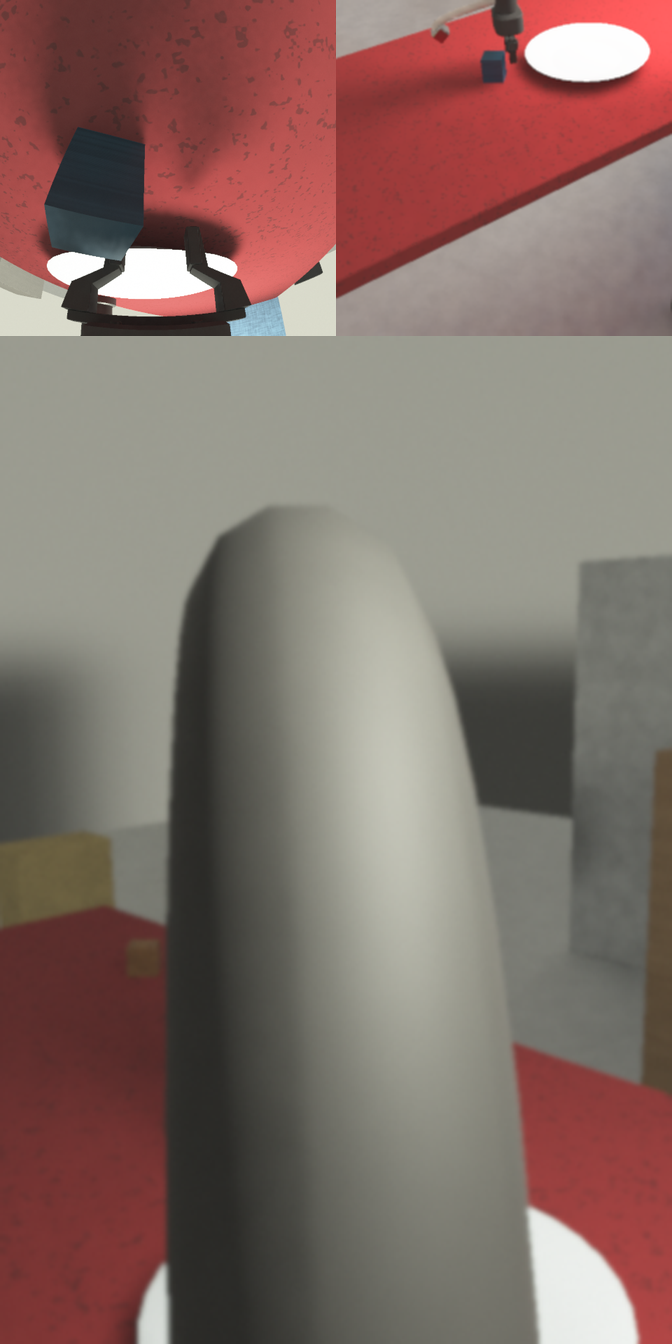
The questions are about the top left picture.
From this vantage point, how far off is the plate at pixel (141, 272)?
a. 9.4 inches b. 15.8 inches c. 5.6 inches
a
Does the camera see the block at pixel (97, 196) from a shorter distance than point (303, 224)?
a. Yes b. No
a
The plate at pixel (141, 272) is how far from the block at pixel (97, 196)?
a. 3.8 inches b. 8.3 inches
b
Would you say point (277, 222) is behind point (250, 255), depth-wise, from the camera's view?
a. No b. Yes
a
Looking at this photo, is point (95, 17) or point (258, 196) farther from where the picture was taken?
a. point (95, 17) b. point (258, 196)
b
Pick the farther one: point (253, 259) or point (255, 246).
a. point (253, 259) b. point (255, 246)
a
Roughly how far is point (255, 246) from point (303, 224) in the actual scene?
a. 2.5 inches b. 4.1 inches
a
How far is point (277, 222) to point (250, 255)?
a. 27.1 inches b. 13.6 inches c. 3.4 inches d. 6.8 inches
c
